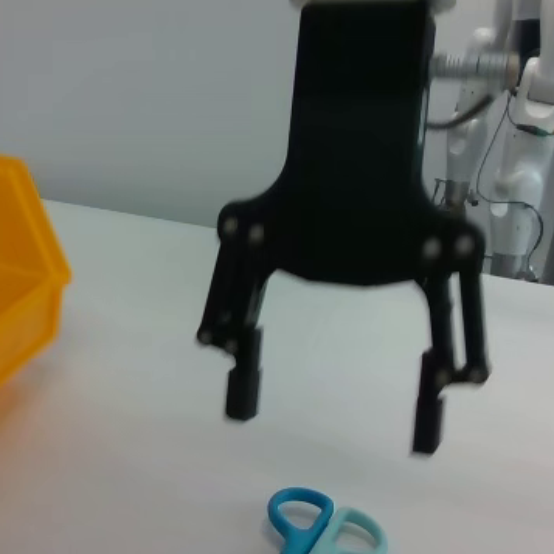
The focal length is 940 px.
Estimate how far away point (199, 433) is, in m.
0.494
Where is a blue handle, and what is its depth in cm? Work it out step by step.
Pixel: (298, 537)
Endpoints: (268, 502), (320, 536)
Apparent size = sqrt((320 - 268)^2 + (536 - 502)^2) = 62 px
True size ≈ 2.8 cm
Distance = focal length * true size / apparent size = 940 * 2.8 / 62 = 42.5 cm
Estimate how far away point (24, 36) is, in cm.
86.6
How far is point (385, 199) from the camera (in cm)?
32.6
